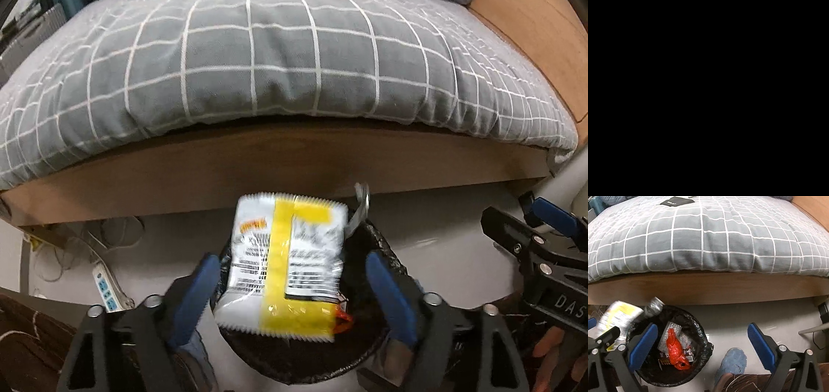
1. How far is the red plastic bag at (674, 349) from the grey checked duvet at (701, 238) in inches? Just the number.
14.6
2. Estimate the true distance between the blue slipper at (733, 362) and the black card at (677, 201). (Unit: inches) Just the number.
26.2
3. Estimate how far from the lens the black card at (677, 201) is. (Unit: inches) Just the number.
9.2
4. Depth of the grey checked duvet at (701, 238) from the viewer in inches? Just the number.
6.4
